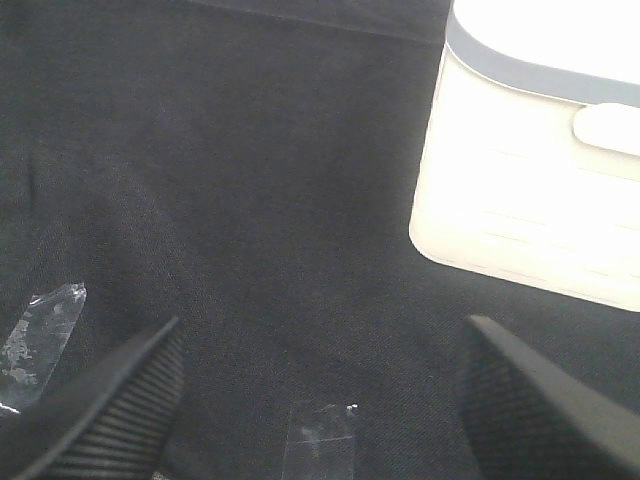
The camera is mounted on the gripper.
Camera view: the white bin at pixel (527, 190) left or right of the gripper?
(A) right
(B) left
Answer: A
Along the gripper's forward direction, how far do the fingertips have left to the white bin?
(A) 9.7 cm
(B) 20.8 cm
Answer: B
